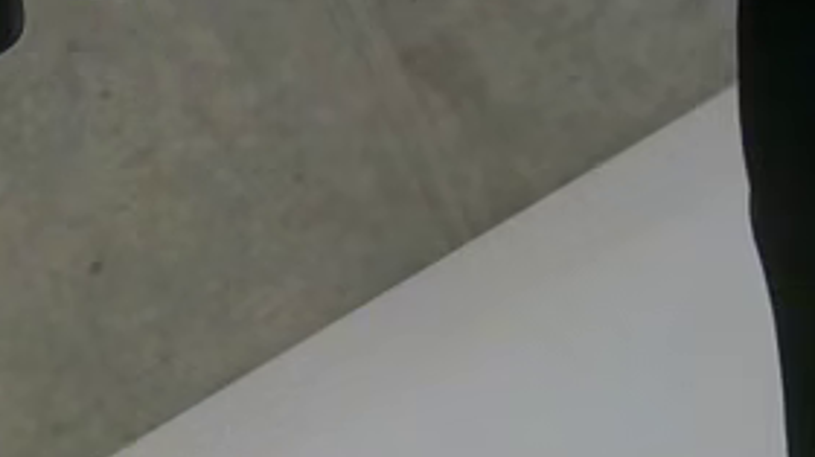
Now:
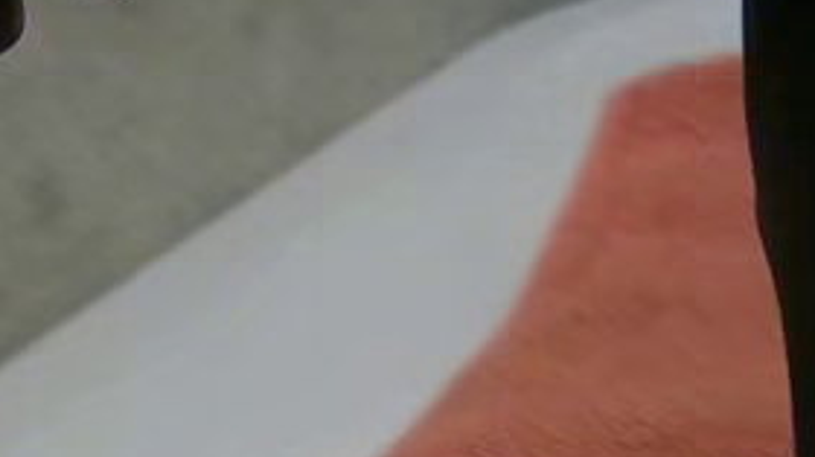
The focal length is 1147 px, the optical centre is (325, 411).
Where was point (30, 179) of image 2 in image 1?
out of view
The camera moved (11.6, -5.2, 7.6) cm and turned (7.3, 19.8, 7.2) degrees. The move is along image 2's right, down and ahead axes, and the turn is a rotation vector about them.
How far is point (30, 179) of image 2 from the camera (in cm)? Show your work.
Match in image 1: out of view, so can't triangulate
Estimated depth ≈ 70.9 cm
